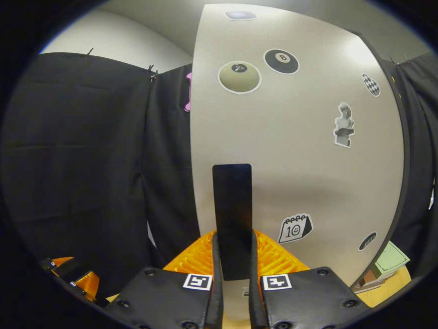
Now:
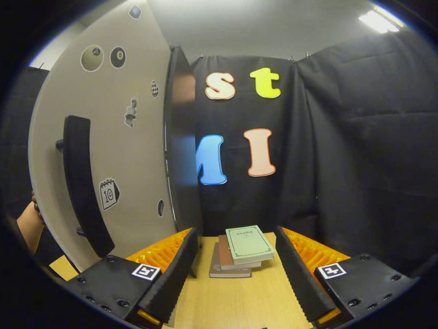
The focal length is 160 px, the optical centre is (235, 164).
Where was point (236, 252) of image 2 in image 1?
[383, 268]
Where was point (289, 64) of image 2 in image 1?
[393, 66]
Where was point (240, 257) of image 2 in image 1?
[386, 271]
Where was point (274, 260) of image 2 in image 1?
[397, 270]
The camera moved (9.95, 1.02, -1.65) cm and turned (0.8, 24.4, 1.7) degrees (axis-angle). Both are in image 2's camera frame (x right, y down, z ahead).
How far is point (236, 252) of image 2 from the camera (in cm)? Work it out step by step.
In image 1: (383, 268)
Lens distortion: too large to triangulate
Depth by eye ≈ 12.8 cm
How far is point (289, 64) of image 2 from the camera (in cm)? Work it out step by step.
In image 1: (393, 66)
Lens distortion: too large to triangulate
Depth by eye ≈ 21.4 cm
